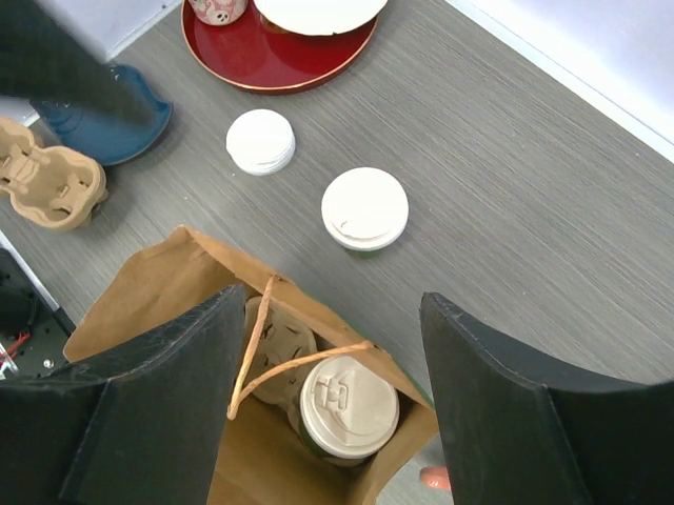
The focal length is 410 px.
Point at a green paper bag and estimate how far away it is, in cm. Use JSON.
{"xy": [136, 300], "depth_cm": 28.9}
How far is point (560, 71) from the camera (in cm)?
57.8
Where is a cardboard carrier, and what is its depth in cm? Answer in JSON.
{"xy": [275, 338], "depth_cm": 49.3}
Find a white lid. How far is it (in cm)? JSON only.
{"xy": [349, 405], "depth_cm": 35.8}
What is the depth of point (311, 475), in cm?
37.3
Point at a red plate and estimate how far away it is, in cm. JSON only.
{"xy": [274, 47], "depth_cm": 61.7}
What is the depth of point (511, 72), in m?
0.582
